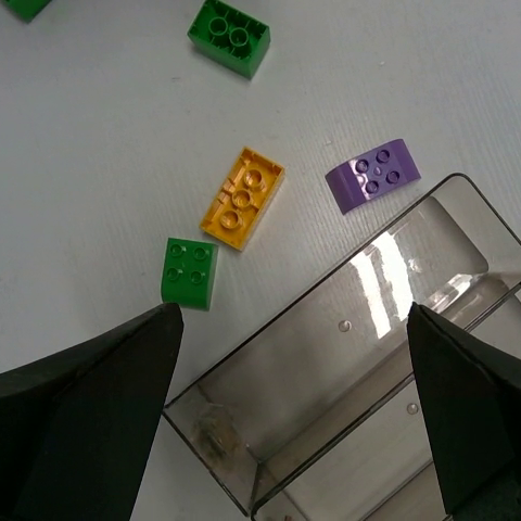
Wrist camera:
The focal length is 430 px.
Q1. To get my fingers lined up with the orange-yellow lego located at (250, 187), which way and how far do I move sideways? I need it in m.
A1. It's 0.037 m left.

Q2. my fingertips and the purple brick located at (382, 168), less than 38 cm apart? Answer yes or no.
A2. yes

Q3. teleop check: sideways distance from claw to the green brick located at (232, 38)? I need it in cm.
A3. 5.0 cm left, approximately.

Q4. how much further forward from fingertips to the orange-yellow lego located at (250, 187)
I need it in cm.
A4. About 14.4 cm along the axis.

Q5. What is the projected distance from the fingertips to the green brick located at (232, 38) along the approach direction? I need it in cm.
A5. The green brick located at (232, 38): 22.8 cm.

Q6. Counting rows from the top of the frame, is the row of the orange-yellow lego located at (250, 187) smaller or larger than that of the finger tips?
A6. The row number is smaller for the orange-yellow lego located at (250, 187).

